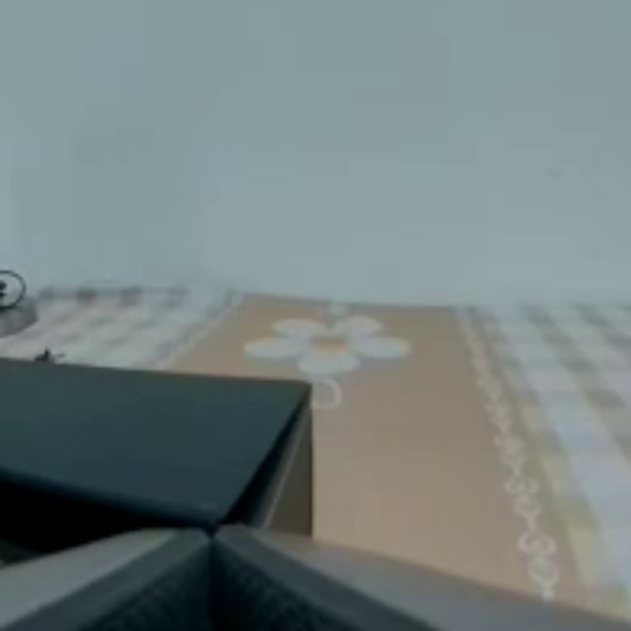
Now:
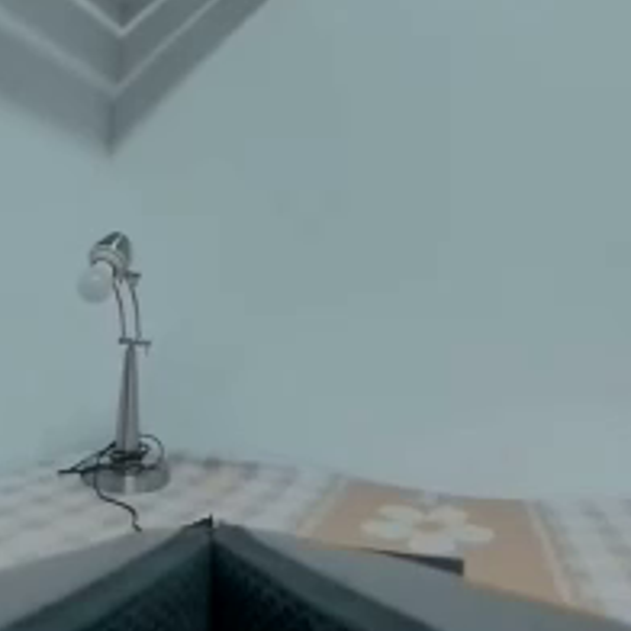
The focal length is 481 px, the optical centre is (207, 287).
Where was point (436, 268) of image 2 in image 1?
[329, 27]
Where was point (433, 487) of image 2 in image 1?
[343, 297]
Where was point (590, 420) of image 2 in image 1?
[532, 207]
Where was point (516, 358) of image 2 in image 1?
[436, 133]
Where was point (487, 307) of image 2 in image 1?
[397, 70]
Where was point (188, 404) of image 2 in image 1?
[59, 231]
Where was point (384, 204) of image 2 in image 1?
out of view
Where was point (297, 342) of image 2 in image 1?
[170, 138]
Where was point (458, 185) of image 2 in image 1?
out of view
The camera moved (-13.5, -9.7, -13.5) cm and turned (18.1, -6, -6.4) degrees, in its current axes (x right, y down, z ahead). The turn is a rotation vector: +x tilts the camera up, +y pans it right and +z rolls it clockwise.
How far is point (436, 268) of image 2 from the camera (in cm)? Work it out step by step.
In image 1: (329, 27)
Lens distortion: too large to triangulate
Estimated depth ≈ 79.3 cm
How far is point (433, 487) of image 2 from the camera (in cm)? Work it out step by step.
In image 1: (343, 297)
Lens distortion: too large to triangulate
Estimated depth ≈ 75.0 cm
